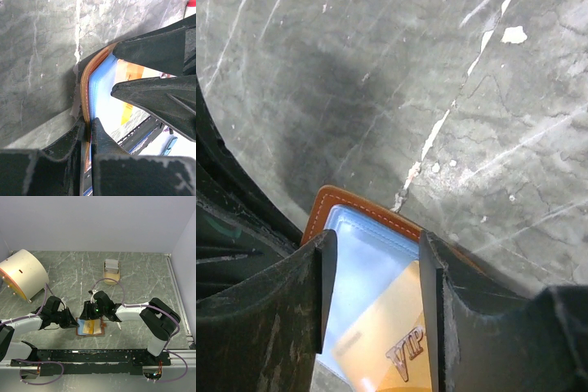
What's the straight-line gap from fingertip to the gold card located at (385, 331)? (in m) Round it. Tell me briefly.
0.05 m, roughly.
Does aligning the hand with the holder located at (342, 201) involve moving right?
No.
